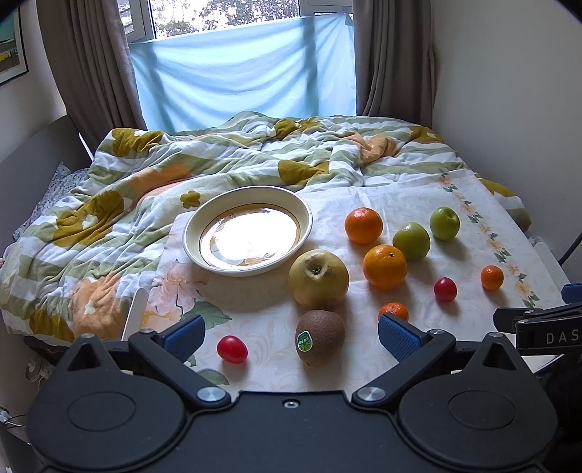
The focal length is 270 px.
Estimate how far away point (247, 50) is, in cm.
115.0
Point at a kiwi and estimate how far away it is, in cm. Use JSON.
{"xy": [320, 337], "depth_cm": 25.1}
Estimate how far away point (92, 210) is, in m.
0.782
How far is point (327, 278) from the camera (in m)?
0.284
